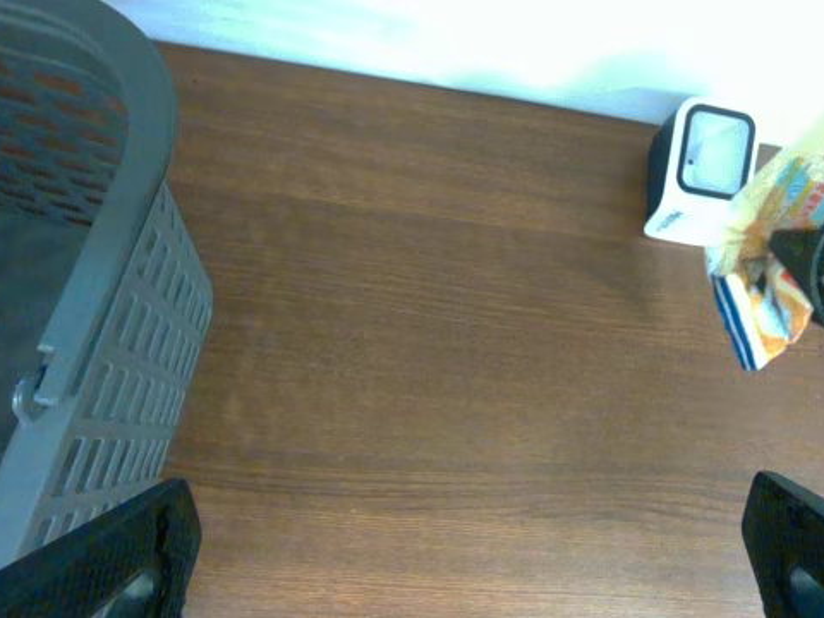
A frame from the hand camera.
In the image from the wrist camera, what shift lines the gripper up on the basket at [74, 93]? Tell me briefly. Move the gripper 220 mm left and 46 mm up.
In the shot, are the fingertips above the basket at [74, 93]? No.
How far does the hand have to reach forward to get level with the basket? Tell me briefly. The basket: 251 mm.
